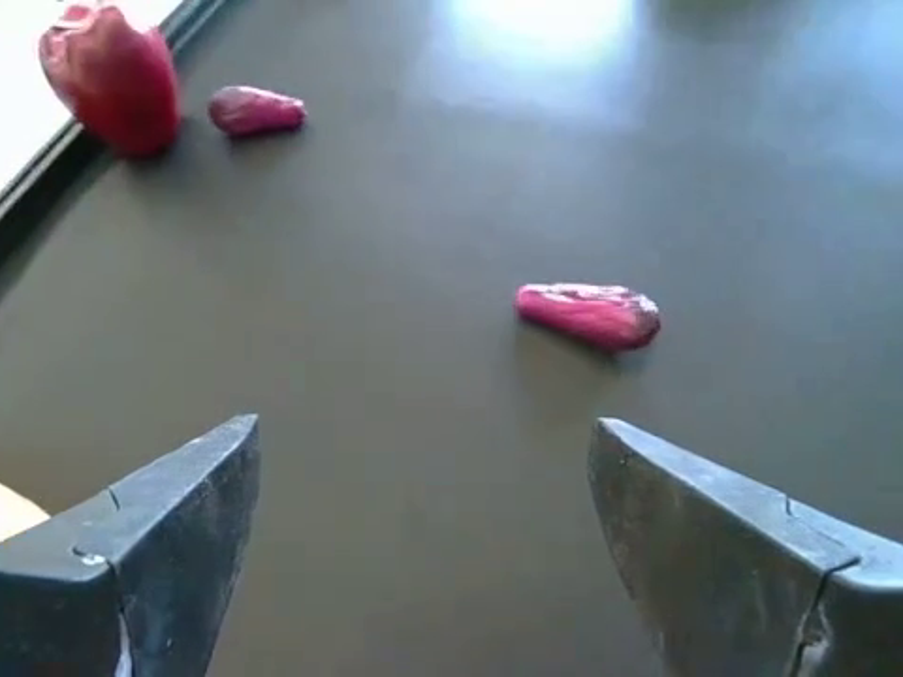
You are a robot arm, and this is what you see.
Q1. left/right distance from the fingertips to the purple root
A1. 7.9 cm right.

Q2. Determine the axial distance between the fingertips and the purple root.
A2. Roughly 14.5 cm.

